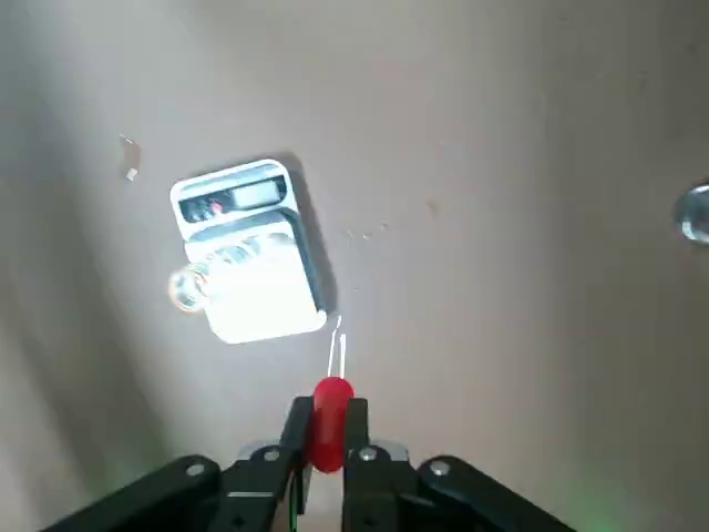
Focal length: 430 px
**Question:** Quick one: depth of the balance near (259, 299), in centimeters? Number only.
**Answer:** 50.9

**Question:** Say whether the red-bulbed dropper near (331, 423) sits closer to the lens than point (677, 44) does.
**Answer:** Yes.

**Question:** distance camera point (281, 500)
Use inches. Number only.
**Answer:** 3.9

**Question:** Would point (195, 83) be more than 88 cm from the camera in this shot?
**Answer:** No.

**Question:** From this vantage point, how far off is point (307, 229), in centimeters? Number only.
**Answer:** 50.9

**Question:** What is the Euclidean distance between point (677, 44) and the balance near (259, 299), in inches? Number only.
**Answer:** 19.5

